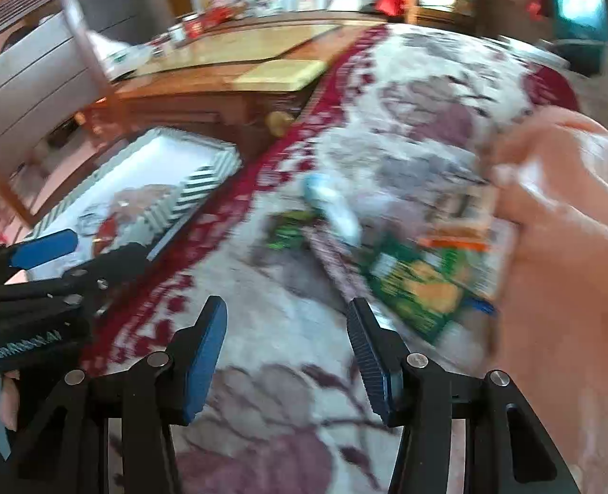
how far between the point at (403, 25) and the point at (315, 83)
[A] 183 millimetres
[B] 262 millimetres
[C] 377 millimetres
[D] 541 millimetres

[B] 262 millimetres

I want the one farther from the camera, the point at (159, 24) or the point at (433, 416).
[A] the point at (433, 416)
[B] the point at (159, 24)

[B] the point at (159, 24)

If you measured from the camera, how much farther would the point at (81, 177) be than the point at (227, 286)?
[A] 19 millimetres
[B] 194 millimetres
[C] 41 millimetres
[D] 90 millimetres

[B] 194 millimetres

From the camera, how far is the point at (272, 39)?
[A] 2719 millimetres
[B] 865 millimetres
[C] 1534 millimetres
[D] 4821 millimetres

[B] 865 millimetres

